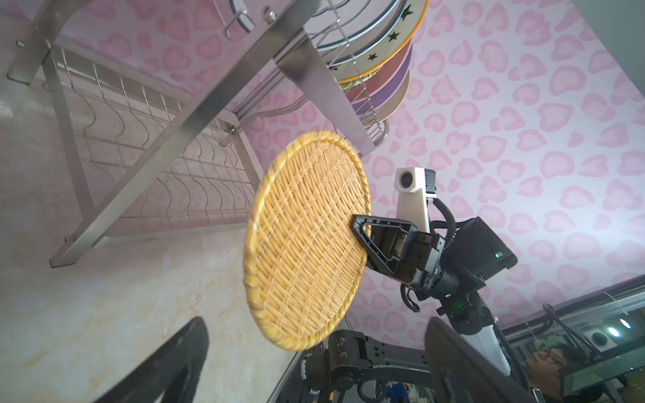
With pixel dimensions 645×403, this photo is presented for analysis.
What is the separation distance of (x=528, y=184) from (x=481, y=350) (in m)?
0.507

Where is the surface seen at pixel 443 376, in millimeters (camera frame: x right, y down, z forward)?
(47, 60, 82)

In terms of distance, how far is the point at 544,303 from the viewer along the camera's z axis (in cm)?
60.9

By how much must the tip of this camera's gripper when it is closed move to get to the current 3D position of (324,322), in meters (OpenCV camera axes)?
(0.009, 0.056, 0.117)

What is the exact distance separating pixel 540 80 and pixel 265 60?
0.783m

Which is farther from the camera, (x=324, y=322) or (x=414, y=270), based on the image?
(x=414, y=270)

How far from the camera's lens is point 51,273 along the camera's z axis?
253 mm

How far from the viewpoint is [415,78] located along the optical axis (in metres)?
0.687

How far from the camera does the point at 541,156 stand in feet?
1.964

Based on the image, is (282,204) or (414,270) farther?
(414,270)

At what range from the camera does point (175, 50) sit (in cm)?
56.6

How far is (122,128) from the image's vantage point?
1.375 ft

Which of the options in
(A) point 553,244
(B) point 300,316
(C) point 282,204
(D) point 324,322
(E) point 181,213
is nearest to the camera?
(C) point 282,204

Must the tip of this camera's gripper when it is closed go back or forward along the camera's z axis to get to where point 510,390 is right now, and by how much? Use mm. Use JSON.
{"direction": "back", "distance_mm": 37}

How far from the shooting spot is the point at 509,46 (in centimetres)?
60.6

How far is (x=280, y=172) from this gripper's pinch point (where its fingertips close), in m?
0.089

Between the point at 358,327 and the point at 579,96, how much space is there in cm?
86.8

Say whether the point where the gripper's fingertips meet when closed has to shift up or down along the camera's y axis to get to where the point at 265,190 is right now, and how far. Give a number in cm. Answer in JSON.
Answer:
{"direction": "up", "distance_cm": 5.6}

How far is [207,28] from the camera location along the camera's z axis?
56.2 centimetres

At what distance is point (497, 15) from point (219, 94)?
2.683 ft

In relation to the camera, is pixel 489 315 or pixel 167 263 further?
pixel 167 263

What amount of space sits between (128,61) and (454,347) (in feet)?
2.466

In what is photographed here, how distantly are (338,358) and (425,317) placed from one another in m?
0.426

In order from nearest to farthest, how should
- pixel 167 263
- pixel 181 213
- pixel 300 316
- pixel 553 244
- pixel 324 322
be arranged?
pixel 300 316
pixel 324 322
pixel 167 263
pixel 181 213
pixel 553 244

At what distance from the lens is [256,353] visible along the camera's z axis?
424mm

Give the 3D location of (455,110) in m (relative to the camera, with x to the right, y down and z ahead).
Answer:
(0.411, -0.247, 0.658)

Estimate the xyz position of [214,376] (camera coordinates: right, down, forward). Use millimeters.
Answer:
(-152, 251, 343)
